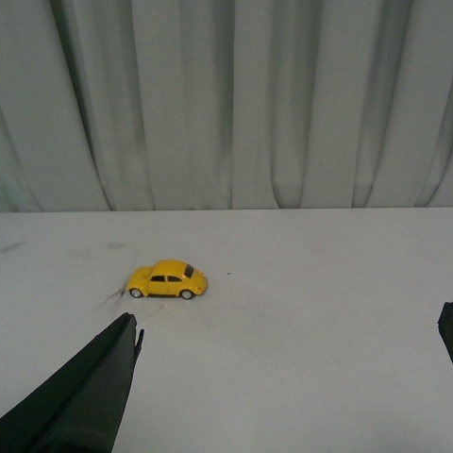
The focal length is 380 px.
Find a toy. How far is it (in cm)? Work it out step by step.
Location: (172, 277)
Opposite edges: (131, 277), (206, 280)
Size in the image = √((206 - 131)² + (280 - 277)²) = 75 px
Physical size ≈ 9.8 cm
Distance = focal length · physical size / size in the image = 380 · 9.8 / 75 = 49.7 cm
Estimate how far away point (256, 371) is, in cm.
39.7
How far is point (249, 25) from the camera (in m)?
0.50
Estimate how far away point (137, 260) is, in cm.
57.2
